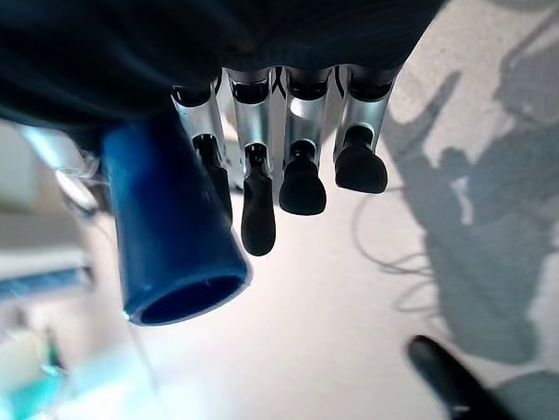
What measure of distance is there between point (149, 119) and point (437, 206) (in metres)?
0.42

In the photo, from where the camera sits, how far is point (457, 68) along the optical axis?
0.35 m

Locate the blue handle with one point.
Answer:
[172,237]

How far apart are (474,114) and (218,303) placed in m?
0.39

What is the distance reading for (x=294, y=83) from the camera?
0.395ft

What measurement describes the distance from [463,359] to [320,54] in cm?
51.5

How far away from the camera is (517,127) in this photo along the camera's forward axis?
0.34 meters

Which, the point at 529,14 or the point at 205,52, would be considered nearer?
the point at 205,52

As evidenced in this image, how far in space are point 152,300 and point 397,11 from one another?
85 mm

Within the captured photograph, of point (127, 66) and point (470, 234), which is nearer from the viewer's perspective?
point (127, 66)

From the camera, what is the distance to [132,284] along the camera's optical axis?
0.07 metres

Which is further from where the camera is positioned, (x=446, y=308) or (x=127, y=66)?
(x=446, y=308)

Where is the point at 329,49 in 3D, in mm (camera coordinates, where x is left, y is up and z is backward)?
(-12, 39, -74)

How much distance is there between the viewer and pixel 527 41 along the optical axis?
30.7cm

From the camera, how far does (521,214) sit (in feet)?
1.19

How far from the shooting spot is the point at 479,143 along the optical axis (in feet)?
1.19

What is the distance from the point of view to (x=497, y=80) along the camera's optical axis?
333 mm

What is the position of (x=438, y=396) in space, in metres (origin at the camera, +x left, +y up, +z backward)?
(-0.251, -0.295, -0.458)
